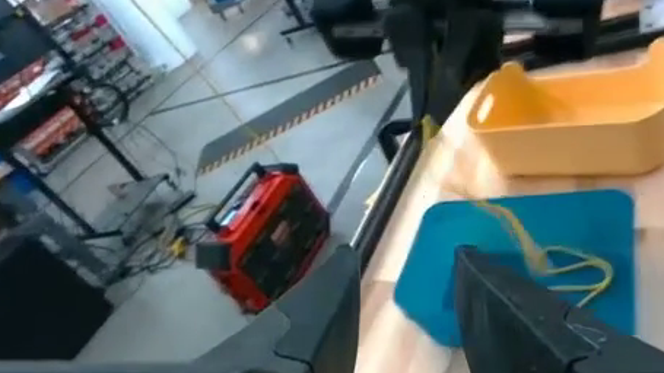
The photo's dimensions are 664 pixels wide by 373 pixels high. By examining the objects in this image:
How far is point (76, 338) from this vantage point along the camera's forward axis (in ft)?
7.896

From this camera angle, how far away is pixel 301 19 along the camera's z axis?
15.780 ft

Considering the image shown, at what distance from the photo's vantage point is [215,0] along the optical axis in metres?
5.984

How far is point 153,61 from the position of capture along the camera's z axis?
5886 mm

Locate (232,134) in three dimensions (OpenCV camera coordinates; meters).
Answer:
(-0.749, -0.395, 3.664)

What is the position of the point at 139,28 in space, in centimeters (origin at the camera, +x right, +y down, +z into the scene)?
(-215.6, -178.1, 543.3)

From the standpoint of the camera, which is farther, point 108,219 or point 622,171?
point 108,219

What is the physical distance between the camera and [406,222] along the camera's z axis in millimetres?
572

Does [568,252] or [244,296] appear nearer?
[568,252]

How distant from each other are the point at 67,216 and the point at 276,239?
192.5 centimetres

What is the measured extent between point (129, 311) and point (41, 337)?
1.240ft

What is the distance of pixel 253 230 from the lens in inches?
68.94

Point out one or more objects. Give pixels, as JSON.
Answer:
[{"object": "yellow band", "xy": [550, 258]}, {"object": "blue basket", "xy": [521, 265]}]

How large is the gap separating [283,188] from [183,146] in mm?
2408

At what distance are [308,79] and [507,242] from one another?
347.1 cm

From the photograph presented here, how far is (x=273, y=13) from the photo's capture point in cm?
581.6

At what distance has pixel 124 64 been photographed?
18.823 feet

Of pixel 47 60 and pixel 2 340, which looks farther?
pixel 47 60
